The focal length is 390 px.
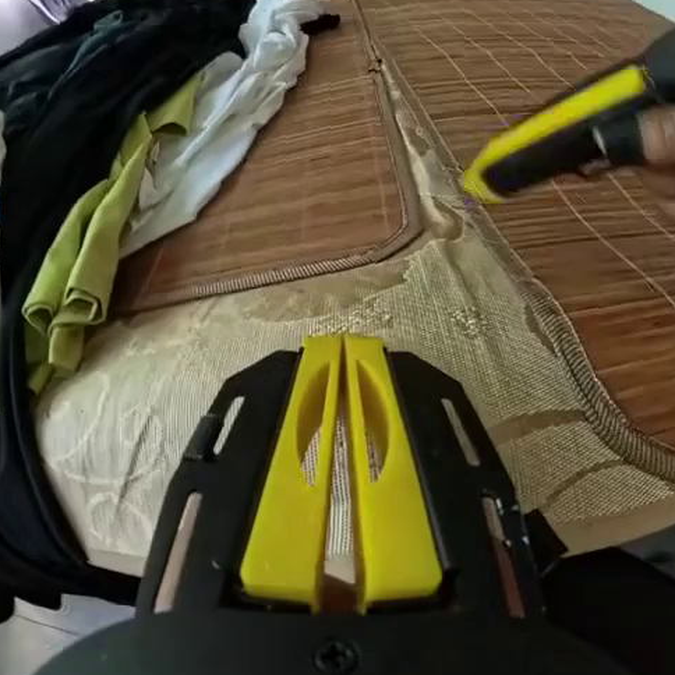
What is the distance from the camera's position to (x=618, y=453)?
15.5 cm

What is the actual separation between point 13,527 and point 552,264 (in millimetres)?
455

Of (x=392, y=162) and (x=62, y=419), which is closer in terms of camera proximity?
(x=62, y=419)

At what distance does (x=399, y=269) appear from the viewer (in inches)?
10.11

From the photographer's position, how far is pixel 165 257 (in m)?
0.332

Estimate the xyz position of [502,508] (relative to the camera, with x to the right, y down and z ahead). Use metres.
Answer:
(0.034, 0.035, 0.072)

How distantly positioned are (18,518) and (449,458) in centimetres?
32.6

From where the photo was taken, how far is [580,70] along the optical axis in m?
0.415

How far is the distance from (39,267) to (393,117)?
1.271 ft

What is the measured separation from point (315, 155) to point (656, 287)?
0.326 metres

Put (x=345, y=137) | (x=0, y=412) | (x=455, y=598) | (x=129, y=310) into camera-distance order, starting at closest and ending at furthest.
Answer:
(x=455, y=598), (x=0, y=412), (x=129, y=310), (x=345, y=137)

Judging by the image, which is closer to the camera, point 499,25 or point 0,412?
point 0,412

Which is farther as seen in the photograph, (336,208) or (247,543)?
(336,208)

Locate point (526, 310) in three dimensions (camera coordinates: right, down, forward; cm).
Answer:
(10.9, -1.6, 21.3)

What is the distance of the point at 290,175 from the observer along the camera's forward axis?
0.369 m

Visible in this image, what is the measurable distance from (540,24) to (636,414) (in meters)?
0.727

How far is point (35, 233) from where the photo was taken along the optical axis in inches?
11.76

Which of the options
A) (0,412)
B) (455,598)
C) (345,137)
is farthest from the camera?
(345,137)

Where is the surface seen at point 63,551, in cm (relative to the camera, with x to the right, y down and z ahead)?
(-21.2, 16.3, 23.2)

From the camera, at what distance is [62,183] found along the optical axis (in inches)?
12.59

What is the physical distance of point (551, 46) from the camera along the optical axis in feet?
1.514

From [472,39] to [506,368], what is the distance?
59.0 cm

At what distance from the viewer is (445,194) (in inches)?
12.35
